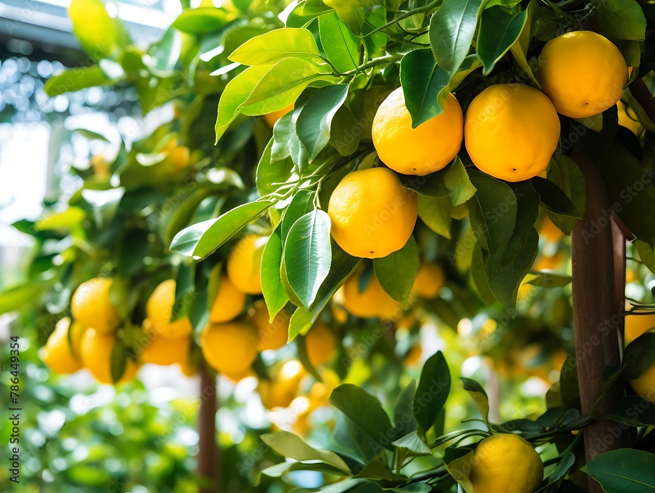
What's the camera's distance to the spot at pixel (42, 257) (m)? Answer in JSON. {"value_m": 1.271}
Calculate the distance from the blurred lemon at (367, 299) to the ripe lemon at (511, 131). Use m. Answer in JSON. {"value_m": 0.458}
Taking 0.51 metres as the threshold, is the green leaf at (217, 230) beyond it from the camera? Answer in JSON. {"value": true}
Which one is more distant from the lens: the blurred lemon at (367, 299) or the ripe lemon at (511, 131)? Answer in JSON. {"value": "blurred lemon"}
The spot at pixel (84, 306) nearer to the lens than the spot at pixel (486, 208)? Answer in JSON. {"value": false}
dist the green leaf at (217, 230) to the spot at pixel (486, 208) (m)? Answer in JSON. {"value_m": 0.205}
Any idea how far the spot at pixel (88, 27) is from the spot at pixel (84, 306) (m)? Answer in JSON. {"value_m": 0.345}
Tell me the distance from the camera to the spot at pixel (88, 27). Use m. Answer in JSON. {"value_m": 1.107}
